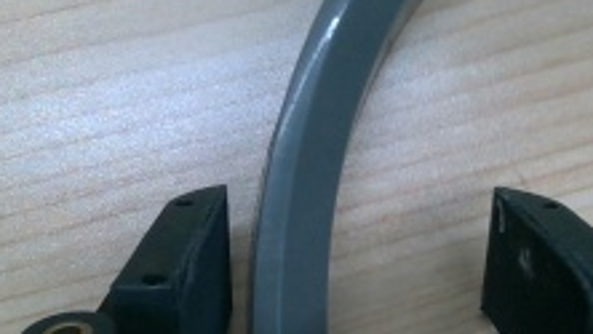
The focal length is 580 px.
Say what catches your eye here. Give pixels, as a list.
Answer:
- grey ring [303, 281]

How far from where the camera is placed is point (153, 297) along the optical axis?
0.219 feet

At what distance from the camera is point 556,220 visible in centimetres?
8.0

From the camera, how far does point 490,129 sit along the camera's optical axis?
0.382ft

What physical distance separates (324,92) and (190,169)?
1.58 inches

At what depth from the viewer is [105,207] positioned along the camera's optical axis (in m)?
0.11

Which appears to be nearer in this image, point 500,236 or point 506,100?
point 500,236

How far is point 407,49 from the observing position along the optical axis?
0.397 ft

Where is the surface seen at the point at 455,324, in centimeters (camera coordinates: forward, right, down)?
(10.6, 3.0, 3.0)

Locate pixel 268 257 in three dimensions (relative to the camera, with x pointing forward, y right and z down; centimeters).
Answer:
(7.9, -0.4, 1.3)

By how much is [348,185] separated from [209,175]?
0.03m

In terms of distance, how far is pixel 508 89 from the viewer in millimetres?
119

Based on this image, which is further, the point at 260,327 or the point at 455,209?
the point at 455,209

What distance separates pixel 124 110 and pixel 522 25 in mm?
84

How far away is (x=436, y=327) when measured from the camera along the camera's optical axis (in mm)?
106

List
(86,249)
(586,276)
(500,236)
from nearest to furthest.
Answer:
1. (586,276)
2. (500,236)
3. (86,249)

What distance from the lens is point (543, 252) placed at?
0.07 metres

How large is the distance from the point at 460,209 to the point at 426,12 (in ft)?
0.14
